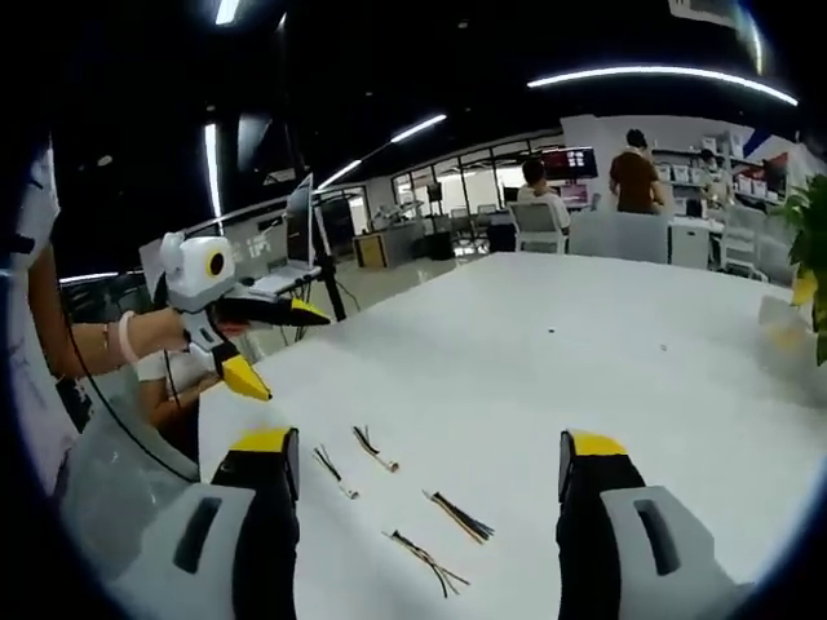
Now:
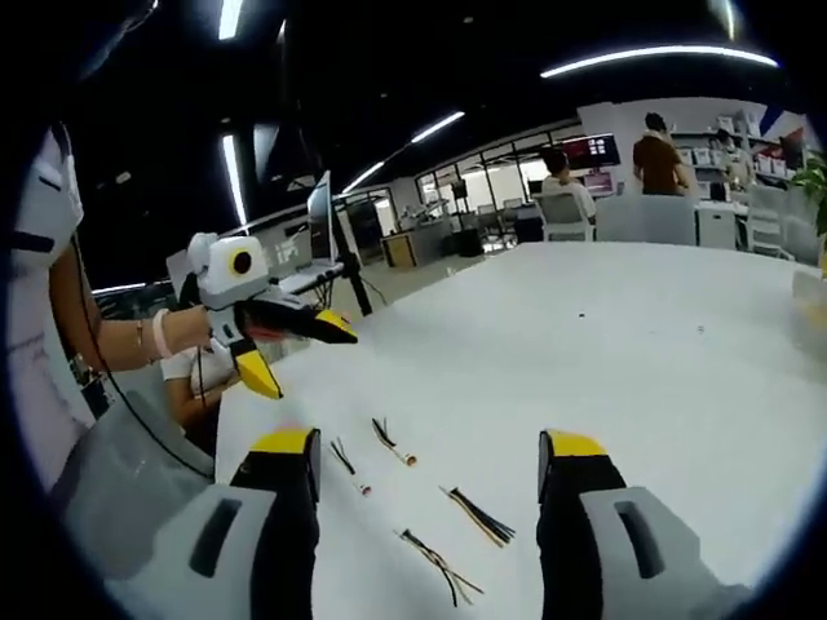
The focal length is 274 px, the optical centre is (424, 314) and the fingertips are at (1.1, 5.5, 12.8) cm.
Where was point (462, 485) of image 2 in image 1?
[443, 489]
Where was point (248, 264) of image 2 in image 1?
[221, 264]
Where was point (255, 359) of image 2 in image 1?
[240, 363]
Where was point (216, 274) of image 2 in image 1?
[191, 276]
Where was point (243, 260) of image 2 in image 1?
[218, 261]
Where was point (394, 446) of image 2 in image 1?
[377, 453]
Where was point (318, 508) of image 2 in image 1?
[297, 506]
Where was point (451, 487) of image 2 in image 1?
[433, 491]
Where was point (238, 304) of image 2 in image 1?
[210, 304]
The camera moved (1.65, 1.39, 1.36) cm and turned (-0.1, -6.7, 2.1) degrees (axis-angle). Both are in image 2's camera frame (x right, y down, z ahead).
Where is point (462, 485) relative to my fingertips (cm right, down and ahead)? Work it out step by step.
In image 1: (443, 489)
Lens distortion: too large to triangulate
Depth ≈ 19.8 cm
Right of the camera ≈ 3.3 cm
Down from the camera ≈ 14.6 cm
Offset = (right, down, depth) - fingertips = (3.3, 14.6, 19.8) - (1.1, 5.5, 12.8) = (2.2, 9.1, 7.0) cm
Would the fingertips close on that exact spot? no
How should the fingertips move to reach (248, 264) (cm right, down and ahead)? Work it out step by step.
In image 1: (221, 264)
Lens distortion: too large to triangulate
Depth ≈ 23.3 cm
Right of the camera ≈ -17.8 cm
Down from the camera ≈ -5.1 cm
Offset = (right, down, depth) - fingertips = (-17.8, -5.1, 23.3) - (1.1, 5.5, 12.8) = (-18.9, -10.6, 10.5) cm
Would the fingertips close on that exact spot? no
